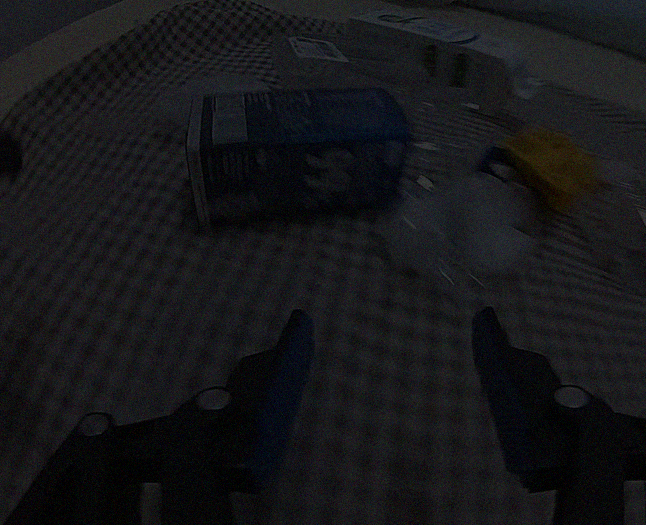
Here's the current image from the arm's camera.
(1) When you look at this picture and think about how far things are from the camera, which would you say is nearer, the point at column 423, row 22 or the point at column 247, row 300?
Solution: The point at column 247, row 300.
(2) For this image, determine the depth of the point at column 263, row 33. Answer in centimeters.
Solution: 43.8 centimeters.
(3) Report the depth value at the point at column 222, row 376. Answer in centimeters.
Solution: 18.1 centimeters.
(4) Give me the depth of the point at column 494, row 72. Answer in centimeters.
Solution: 35.4 centimeters.
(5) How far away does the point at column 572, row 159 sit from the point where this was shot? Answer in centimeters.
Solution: 28.4 centimeters.
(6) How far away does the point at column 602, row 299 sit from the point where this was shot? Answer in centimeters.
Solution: 23.1 centimeters.
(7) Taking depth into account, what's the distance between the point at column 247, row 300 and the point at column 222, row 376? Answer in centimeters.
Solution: 4.4 centimeters.
